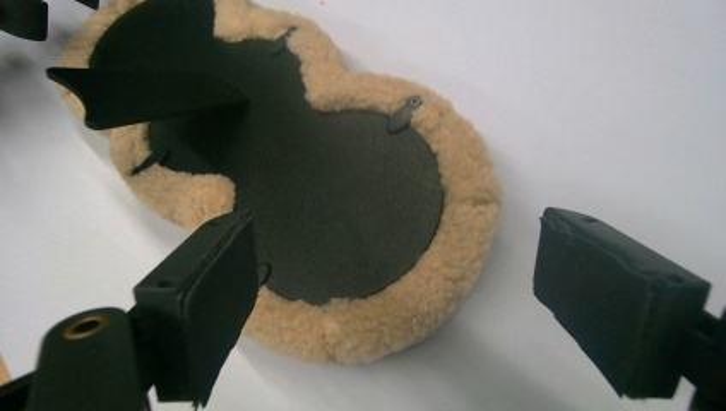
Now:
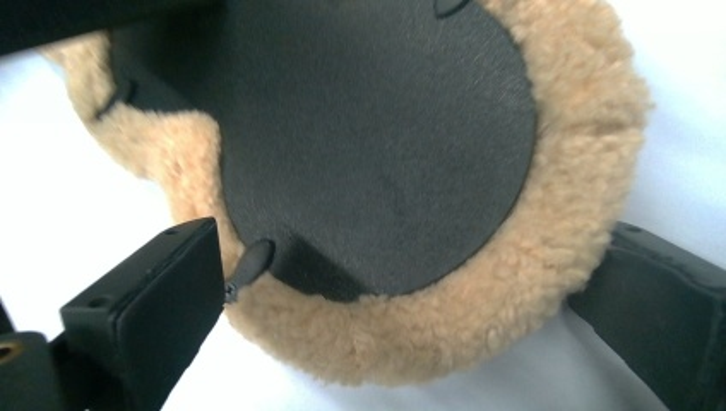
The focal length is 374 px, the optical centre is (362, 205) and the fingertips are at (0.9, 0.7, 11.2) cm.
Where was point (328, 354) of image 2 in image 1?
[306, 338]
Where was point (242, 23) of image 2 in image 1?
[258, 120]
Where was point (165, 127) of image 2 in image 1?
[194, 183]
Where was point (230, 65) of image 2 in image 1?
[247, 147]
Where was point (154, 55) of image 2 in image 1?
[186, 132]
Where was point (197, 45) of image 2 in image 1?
[221, 129]
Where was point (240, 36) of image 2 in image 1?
[256, 129]
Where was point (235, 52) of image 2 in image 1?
[251, 138]
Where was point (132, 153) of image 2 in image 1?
[165, 199]
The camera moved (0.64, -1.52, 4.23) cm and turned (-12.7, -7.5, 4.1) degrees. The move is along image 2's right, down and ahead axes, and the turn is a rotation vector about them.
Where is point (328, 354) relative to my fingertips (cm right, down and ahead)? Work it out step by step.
Same point in image 1: (306, 338)
Lens distortion: small
With the camera's turn undone = (306, 338) rotated by (12.7, 7.5, -4.1) degrees = (363, 251)
Parallax in y = 251 - 354 = -103 px
Pixels from centre = 251 - 205 = 46 px
Depth = (focal length * move down - pixels from centre * move ahead) / parallax = (374 * (-1.52) - 46 * 4.23) / (-103) = (-568.48 - 194.58) / (-103) = -763.06 / (-103) = 7.4 cm
Right of the camera = (x - centre x) * depth / focal length = (328 - 362) * 7.4 / 374 = -0.7 cm
Down from the camera = (y - centre y) * depth / focal length = (354 - 205) * 7.4 / 374 = 2.9 cm
Offset = (right, down, depth) - fingertips = (-0.7, 2.9, 7.4) - (0.9, 0.7, 11.2) = (-1.6, 2.2, -3.8) cm
Between the fingers? maybe
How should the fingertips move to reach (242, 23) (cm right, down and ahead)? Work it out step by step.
Same point in image 1: (258, 120)
Lens distortion: small
With the camera's turn undone = (258, 120) rotated by (12.7, 7.5, -4.1) degrees = (294, 37)
Parallax in x = 294 - 242 = 52 px
Pixels from centre = 294 - 362 = -68 px
Depth = (focal length * move right - pixels from centre * move ahead) / parallax = (374 * 0.64 - (-68) * 4.23) / 52 = (239.36 - (-287.64)) / 52 = 527 / 52 = 10.1 cm
Right of the camera = (x - centre x) * depth / focal length = (242 - 362) * 10.1 / 374 = -3.2 cm
Down from the camera = (y - centre y) * depth / focal length = (23 - 205) * 10.1 / 374 = -4.9 cm
Offset = (right, down, depth) - fingertips = (-3.2, -4.9, 10.1) - (0.9, 0.7, 11.2) = (-4.1, -5.6, -1.1) cm
Between the fingers? no
